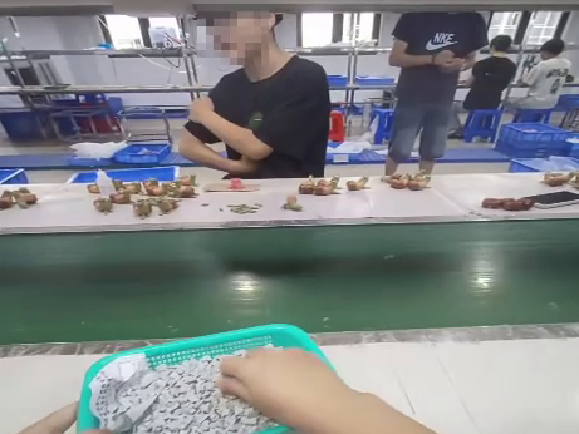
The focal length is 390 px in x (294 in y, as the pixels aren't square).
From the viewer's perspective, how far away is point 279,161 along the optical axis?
1.255m

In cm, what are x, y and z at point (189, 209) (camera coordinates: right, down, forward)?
(-23.5, -1.4, 95.6)

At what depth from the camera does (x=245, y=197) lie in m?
1.023

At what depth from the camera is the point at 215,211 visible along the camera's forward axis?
943mm

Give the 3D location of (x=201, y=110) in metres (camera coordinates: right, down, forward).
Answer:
(-0.268, -0.419, 1.334)

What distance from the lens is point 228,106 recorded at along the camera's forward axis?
4.334 ft

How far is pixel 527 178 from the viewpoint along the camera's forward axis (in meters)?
1.181

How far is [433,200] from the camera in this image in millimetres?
984

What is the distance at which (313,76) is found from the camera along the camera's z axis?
1.253 m

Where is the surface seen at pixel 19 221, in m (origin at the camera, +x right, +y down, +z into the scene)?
(-0.592, 0.021, 0.892)

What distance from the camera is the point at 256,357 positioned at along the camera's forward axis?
0.293 metres

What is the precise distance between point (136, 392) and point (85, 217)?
703 millimetres

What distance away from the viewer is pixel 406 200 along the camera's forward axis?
0.998 m
